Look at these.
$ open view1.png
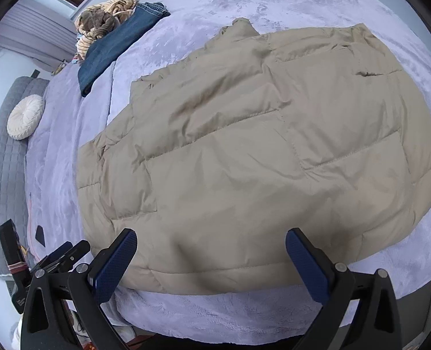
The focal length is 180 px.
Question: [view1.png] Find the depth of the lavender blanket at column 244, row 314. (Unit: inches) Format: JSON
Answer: {"answer_in": 7.1}

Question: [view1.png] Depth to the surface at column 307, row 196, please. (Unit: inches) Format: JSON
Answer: {"answer_in": 5.0}

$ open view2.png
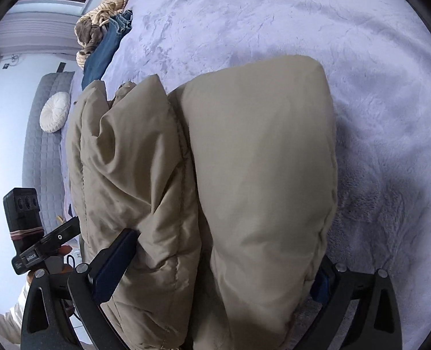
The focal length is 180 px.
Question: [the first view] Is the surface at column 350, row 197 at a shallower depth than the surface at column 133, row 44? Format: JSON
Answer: {"answer": true}

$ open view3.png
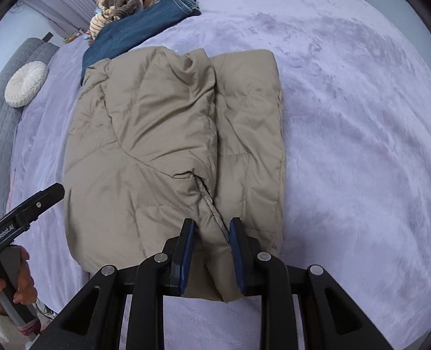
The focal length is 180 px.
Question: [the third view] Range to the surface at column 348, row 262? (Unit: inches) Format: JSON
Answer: {"answer_in": 5.7}

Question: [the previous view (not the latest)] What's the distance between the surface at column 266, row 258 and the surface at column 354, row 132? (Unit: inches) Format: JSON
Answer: {"answer_in": 4.4}

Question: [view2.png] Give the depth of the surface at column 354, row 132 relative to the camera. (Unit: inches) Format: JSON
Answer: {"answer_in": 3.9}

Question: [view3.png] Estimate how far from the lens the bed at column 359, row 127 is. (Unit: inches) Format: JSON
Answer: {"answer_in": 7.1}

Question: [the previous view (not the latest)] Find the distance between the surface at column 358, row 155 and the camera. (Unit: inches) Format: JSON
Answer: {"answer_in": 3.9}

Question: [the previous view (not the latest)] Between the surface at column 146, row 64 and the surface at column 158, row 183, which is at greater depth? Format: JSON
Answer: {"answer": "surface at column 146, row 64"}

